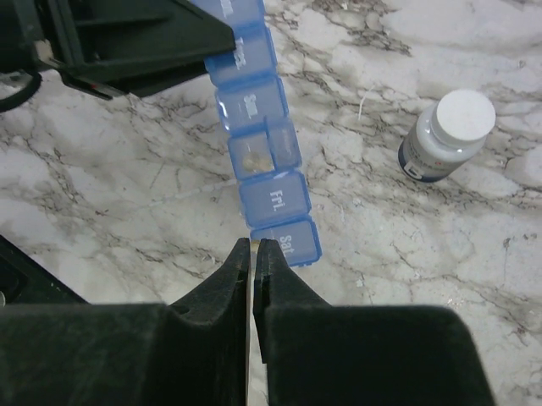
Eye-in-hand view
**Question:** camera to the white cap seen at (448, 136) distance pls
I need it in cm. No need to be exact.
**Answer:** about 23 centimetres

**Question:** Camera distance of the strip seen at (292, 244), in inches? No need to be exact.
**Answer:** about 8 inches

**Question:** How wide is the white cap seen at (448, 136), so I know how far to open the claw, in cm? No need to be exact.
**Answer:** about 4 centimetres

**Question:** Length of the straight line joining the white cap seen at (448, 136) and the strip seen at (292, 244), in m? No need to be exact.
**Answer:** about 0.13 metres

